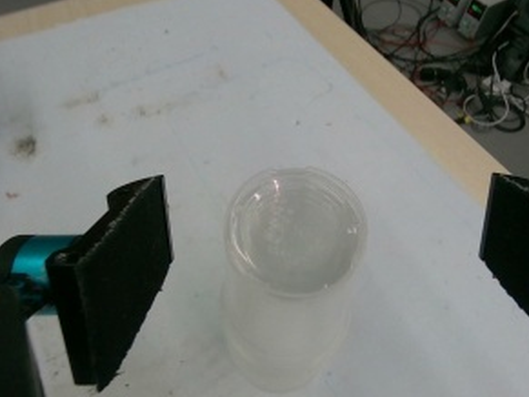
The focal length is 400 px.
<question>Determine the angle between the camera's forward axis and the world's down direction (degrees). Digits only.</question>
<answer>31</answer>
